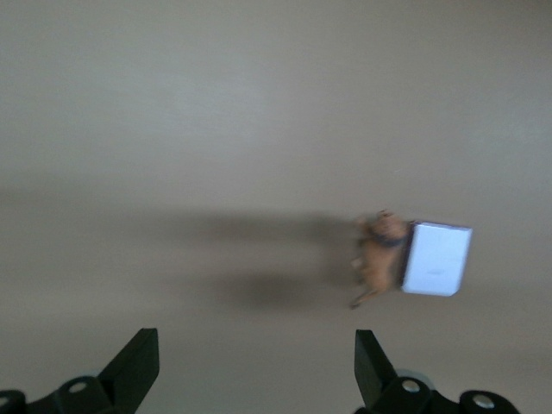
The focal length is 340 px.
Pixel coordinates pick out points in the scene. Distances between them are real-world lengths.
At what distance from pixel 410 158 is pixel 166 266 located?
30.5 centimetres

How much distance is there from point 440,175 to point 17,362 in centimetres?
52.6

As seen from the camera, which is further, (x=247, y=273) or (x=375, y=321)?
(x=375, y=321)

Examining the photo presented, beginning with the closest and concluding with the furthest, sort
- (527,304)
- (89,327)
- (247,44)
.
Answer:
(247,44) < (89,327) < (527,304)

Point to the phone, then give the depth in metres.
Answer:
(437,259), 0.410 metres

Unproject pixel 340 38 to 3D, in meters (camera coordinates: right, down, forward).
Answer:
(0.067, -0.187, 0.360)

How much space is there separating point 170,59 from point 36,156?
0.169 m

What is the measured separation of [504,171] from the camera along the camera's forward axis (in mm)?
409

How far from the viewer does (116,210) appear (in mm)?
356

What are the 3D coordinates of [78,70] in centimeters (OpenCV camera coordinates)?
(-20.0, -14.0, 33.1)

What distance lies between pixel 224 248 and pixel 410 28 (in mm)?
321

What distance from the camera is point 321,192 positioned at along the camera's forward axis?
0.383m

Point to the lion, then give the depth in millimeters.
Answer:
(379,257), 365 millimeters

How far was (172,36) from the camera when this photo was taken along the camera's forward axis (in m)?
0.337

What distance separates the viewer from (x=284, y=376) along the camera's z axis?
0.411m

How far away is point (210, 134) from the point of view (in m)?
0.357

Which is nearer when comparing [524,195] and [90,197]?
[90,197]

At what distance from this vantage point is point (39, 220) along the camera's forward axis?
0.347 meters

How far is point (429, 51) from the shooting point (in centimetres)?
37.5
